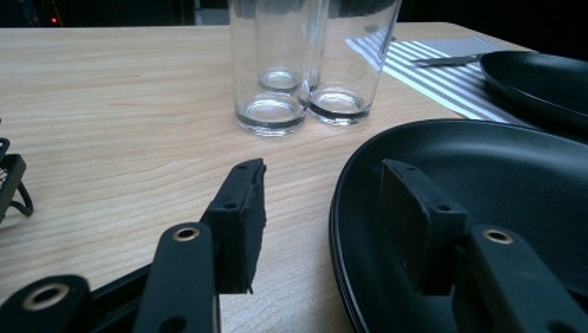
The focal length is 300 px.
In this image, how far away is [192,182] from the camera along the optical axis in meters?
0.183

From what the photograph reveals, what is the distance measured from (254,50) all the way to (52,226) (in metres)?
0.148

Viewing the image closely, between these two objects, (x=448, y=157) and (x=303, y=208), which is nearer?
(x=303, y=208)

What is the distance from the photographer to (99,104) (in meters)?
0.245

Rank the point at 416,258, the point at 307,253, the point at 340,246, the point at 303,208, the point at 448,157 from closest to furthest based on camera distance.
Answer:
the point at 416,258
the point at 340,246
the point at 307,253
the point at 303,208
the point at 448,157

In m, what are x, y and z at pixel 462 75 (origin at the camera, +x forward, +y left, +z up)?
(0.379, -0.212, 0.117)

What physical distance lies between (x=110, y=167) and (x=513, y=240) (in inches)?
8.04

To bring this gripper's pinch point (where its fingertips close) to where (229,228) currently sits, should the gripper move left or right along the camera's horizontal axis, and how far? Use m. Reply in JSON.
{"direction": "left", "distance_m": 0.025}

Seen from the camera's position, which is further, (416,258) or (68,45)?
(68,45)

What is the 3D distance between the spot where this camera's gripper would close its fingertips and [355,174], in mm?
40

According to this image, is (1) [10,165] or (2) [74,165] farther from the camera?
(2) [74,165]

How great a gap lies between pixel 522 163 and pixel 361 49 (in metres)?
0.132

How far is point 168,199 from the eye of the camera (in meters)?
0.171

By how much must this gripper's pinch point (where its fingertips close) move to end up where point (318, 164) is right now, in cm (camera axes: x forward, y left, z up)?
(9.5, -0.6, 1.0)

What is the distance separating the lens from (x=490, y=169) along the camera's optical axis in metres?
0.193

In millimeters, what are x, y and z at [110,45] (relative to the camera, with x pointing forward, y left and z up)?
(354, 219, 145)

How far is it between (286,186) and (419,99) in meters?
0.201

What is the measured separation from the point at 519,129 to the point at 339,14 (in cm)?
14.1

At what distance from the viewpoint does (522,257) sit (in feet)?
0.199

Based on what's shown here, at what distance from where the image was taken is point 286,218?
16.7 centimetres

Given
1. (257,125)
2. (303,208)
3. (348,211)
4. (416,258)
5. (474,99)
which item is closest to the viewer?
(416,258)

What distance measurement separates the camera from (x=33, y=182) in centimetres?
17.1

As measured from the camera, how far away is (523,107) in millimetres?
288

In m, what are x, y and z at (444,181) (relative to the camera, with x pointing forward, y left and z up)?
(0.187, -0.093, -0.008)

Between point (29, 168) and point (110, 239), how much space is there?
8.4 cm

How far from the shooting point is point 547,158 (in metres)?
0.193

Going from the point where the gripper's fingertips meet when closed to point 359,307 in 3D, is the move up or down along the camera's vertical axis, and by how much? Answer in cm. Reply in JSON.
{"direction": "down", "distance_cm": 3.5}
